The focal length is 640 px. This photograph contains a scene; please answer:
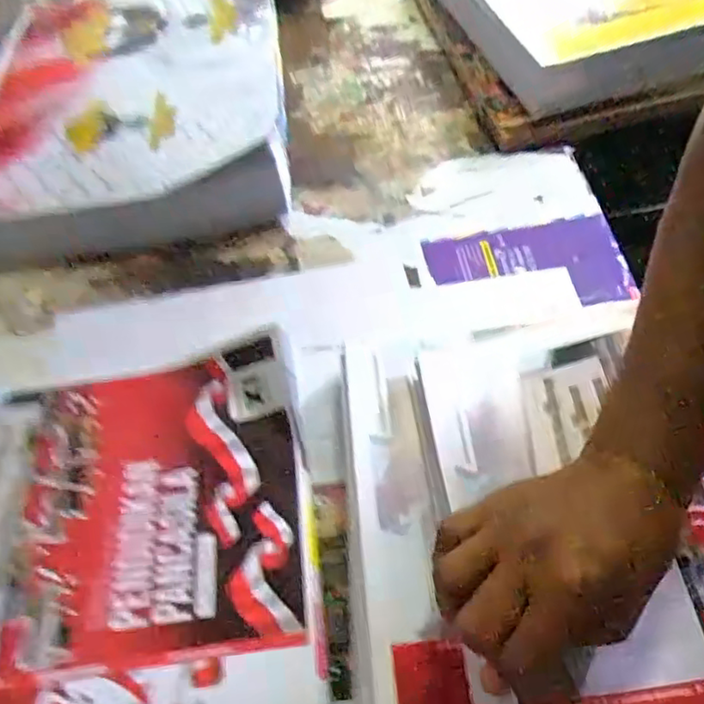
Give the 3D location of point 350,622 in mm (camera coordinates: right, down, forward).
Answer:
(-1, 175, 402)

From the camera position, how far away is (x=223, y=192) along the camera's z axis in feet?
1.967

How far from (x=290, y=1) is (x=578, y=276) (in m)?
0.586

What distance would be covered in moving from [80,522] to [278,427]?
5.85 inches

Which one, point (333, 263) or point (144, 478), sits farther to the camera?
point (333, 263)

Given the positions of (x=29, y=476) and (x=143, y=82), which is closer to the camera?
(x=29, y=476)

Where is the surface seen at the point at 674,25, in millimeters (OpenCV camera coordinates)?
(317, -319, 627)

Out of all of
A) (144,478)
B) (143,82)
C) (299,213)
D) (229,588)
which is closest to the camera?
(229,588)

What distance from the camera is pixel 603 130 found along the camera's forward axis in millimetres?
675

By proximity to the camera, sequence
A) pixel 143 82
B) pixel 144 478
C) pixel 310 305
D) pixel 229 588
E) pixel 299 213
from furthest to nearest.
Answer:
pixel 143 82 > pixel 299 213 > pixel 310 305 > pixel 144 478 > pixel 229 588

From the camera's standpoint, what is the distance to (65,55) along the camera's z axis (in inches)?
30.09

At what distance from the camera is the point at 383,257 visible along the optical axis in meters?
0.590

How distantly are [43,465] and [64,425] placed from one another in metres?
0.034

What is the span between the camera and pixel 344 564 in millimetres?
427

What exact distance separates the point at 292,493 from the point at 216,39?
59.4 centimetres

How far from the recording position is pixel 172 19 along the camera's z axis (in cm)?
81.8

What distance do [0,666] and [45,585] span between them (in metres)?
0.050

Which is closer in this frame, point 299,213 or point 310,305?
point 310,305

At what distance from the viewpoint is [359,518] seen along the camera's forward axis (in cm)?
41.6

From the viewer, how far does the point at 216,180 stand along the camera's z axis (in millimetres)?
591

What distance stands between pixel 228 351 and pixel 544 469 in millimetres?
247

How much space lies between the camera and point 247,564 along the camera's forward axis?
410 millimetres

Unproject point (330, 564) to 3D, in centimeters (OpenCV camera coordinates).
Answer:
(-1.4, 14.5, 42.7)
